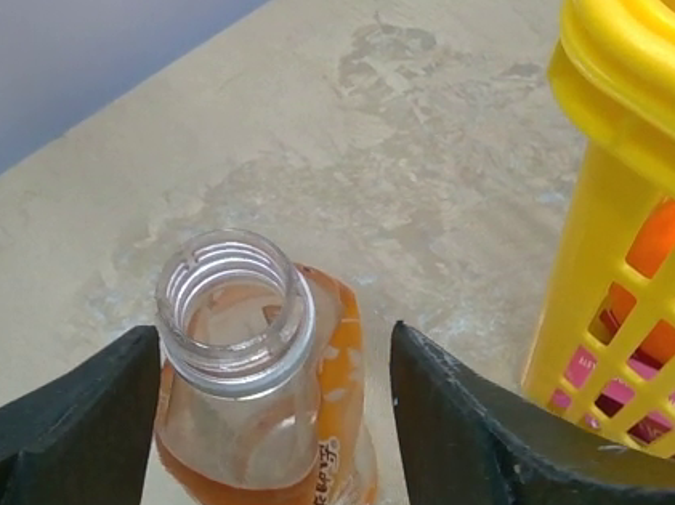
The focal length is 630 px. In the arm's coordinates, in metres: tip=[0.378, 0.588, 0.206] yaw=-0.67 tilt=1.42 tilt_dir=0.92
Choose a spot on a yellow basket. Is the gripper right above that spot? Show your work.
Yellow basket: at (666, 60)
Spot straight below the gripper: (271, 339)
Offset right in the image ≈ 0.070 m
Offset up in the image ≈ 0.017 m
Image right, in the arm's axes = (cos(yaw), sin(yaw)) = (cos(-0.67), sin(-0.67)) = (0.784, -0.621)
Image up, in the arm's axes = (-sin(yaw), cos(yaw)) = (0.621, 0.784)
Move = offset right × image right + offset up × image up = 0.070 × (0.784, -0.621) + 0.017 × (0.621, 0.784) = (0.065, -0.030) m
New position = tip + move = (0.378, 0.588) + (0.065, -0.030) = (0.443, 0.558) m
Length of the move = √(0.065² + (-0.030)²) = 0.072 m
Lined up (within 0.02 m)? 0.072 ≥ 0.02, so no
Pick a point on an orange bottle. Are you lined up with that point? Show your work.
Orange bottle: at (262, 438)
Spot straight below the gripper: (271, 339)
Offset right in the image ≈ -0.002 m
Offset up in the image ≈ -0.021 m
Image right, in the arm's axes = (cos(yaw), sin(yaw)) = (cos(-0.67), sin(-0.67)) = (0.784, -0.621)
Image up, in the arm's axes = (-sin(yaw), cos(yaw)) = (0.621, 0.784)
Move = offset right × image right + offset up × image up = -0.002 × (0.784, -0.621) + (-0.021) × (0.621, 0.784) = (-0.015, -0.015) m
New position = tip + move = (0.378, 0.588) + (-0.015, -0.015) = (0.363, 0.573) m
Length of the move = √((-0.015)² + (-0.015)²) = 0.021 m
Lined up (within 0.02 m)? 0.021 ≥ 0.02, so no
